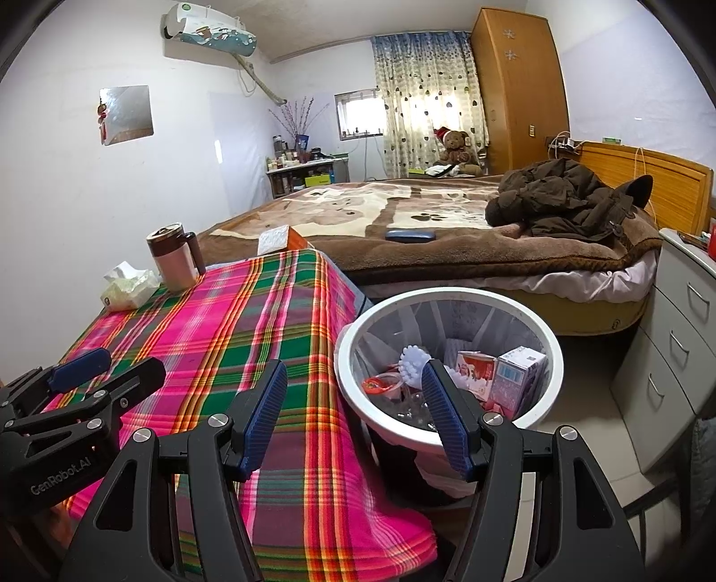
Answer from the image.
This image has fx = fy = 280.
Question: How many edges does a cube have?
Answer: Twelve edges

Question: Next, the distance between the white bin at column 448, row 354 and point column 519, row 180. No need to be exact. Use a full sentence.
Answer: The white bin at column 448, row 354 and point column 519, row 180 sit about 0.8 m from each other.

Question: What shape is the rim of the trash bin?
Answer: Round

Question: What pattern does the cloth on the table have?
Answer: It has a colorful plaid pattern.

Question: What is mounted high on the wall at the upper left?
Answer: An air conditioner

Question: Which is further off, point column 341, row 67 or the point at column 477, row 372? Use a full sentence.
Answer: Between point column 341, row 67 and the point at column 477, row 372, the one lying at greater depth is point column 341, row 67.

